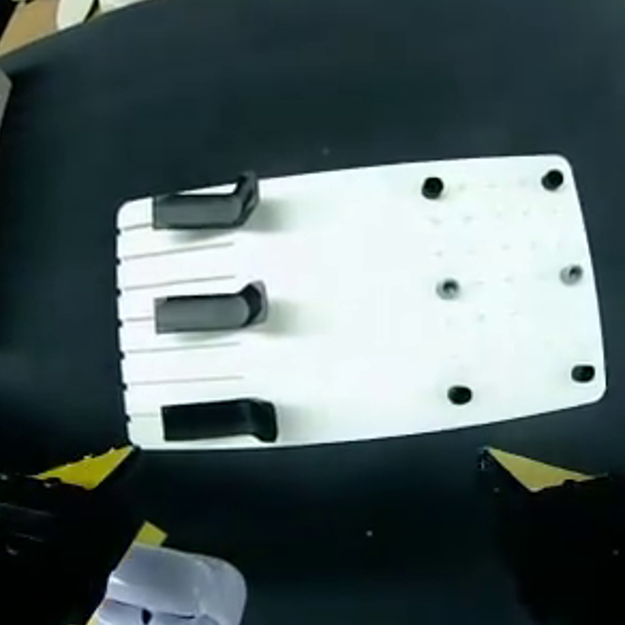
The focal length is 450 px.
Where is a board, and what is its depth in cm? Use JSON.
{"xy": [345, 277], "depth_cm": 25.9}
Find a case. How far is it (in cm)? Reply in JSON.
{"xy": [174, 596], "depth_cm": 9.6}
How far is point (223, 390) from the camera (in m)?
0.258
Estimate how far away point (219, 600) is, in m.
0.102
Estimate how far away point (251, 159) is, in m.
0.283
